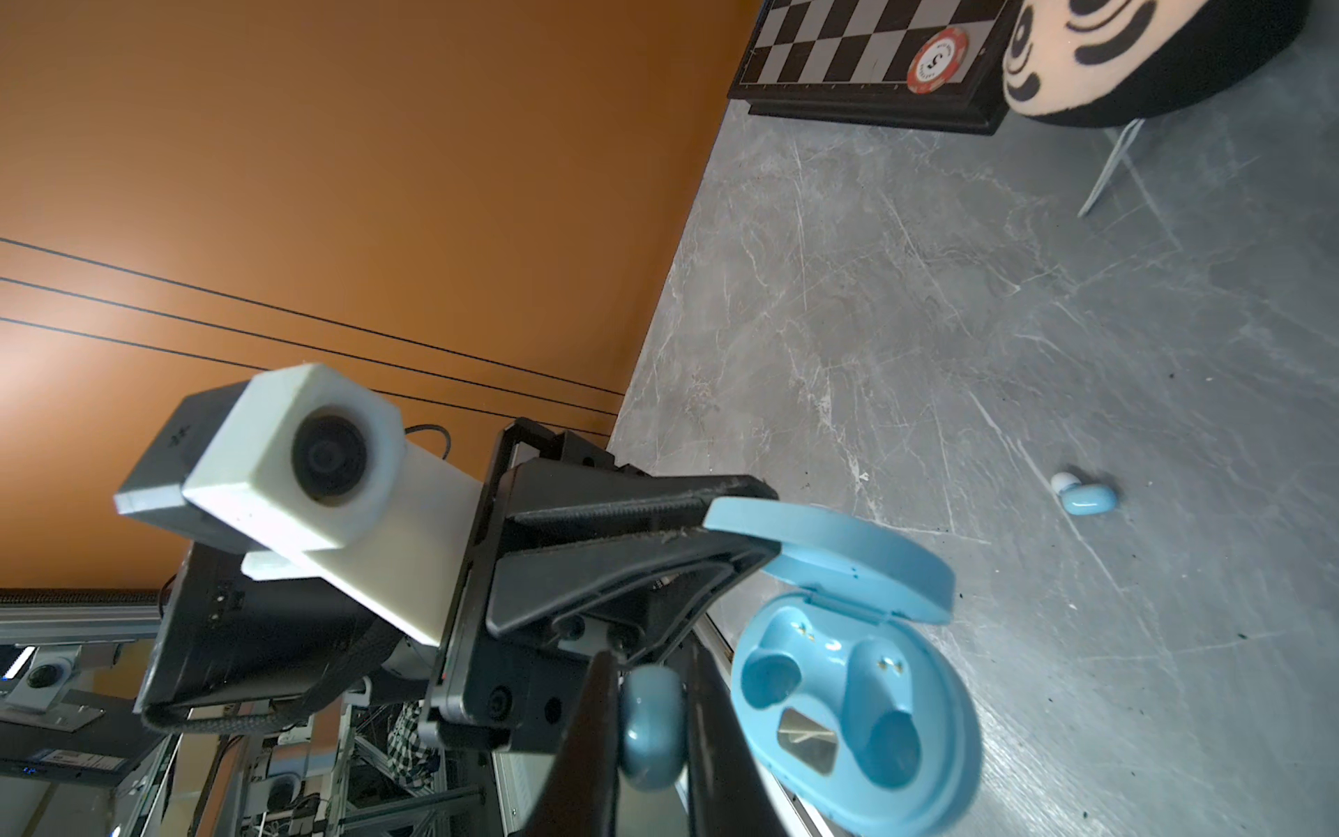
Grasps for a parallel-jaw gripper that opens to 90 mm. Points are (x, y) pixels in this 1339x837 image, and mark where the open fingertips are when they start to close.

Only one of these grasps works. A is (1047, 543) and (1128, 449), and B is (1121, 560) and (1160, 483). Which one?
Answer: A

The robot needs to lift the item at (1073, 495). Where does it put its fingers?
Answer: [[1064, 531], [1103, 462]]

